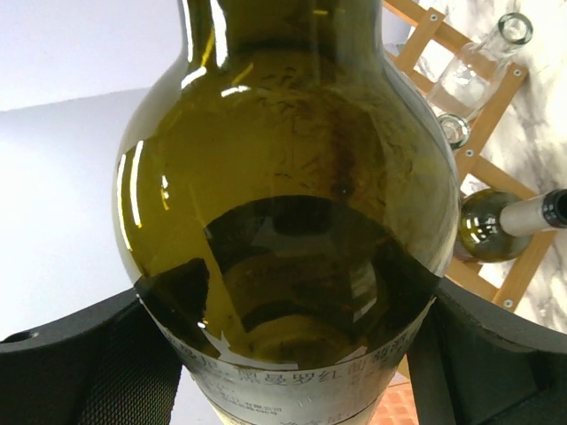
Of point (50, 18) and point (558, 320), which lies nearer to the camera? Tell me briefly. Point (558, 320) is closer.
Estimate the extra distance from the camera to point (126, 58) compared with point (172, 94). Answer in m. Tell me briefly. Roughly 0.643 metres farther from the camera.
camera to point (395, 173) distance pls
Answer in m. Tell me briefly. Estimated at 0.063 metres.
